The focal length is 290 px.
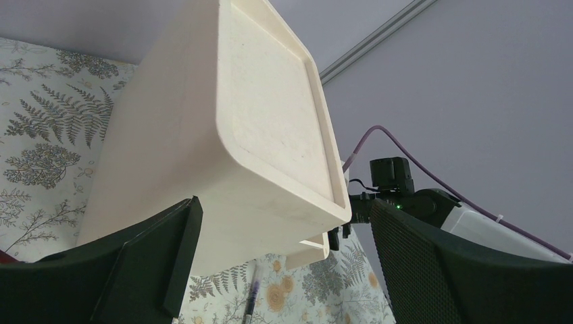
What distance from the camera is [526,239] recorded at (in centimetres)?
42.9

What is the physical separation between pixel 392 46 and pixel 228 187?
2.417ft

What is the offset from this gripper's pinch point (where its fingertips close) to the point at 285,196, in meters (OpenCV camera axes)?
(0.000, 0.006, 0.079)

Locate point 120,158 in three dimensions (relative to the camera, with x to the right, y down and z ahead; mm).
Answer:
(-180, -7, 310)

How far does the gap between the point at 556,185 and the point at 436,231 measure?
2.442ft

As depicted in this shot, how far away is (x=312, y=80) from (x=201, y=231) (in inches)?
10.19

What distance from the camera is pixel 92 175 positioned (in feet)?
1.240

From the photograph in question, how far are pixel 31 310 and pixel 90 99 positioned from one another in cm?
45.3

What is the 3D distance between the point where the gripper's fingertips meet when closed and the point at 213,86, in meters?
0.102

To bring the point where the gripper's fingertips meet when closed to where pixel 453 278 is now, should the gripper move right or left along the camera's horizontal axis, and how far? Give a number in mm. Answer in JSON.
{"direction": "right", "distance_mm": 44}

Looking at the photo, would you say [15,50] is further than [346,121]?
No

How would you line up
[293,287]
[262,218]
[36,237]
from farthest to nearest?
[293,287] > [36,237] > [262,218]

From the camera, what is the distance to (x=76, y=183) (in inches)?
14.15

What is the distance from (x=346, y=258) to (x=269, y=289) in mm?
281

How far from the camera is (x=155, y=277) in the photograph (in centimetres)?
9.8

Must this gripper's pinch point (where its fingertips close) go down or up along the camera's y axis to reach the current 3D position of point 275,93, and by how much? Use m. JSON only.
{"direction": "up", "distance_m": 0.099}

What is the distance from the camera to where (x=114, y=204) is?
275 mm

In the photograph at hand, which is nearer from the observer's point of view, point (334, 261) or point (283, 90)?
point (283, 90)

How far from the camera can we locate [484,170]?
69.2cm

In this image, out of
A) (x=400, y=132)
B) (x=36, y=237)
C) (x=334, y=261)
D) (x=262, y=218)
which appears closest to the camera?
(x=262, y=218)

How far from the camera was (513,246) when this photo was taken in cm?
42.0

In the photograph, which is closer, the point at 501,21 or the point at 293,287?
the point at 293,287

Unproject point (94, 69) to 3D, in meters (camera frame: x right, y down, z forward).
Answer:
(-0.301, -0.148, 0.446)

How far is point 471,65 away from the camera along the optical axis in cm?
68.1

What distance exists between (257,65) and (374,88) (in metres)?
0.576

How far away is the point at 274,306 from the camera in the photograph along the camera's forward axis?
499mm

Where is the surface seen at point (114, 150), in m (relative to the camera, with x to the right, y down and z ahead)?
(-0.204, -0.017, 0.339)
